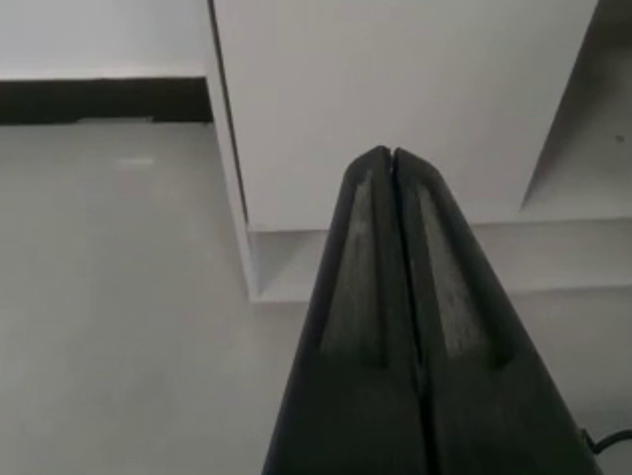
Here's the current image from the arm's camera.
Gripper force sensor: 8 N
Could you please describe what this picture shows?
A closed black gripper points toward a pale cabinet standing on a glossy light grey floor, with a dark skirting board along the wall to the left.

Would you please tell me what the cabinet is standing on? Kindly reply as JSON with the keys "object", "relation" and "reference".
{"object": "cabinet", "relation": "on", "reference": "floor"}

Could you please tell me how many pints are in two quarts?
Four pints

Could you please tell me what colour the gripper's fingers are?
The gripper's fingers are black.

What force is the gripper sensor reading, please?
The gripper force sensor reads 8 N.

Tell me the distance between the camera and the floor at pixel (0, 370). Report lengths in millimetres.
The distance between the camera and the floor at pixel (0, 370) comes out to 454 millimetres.

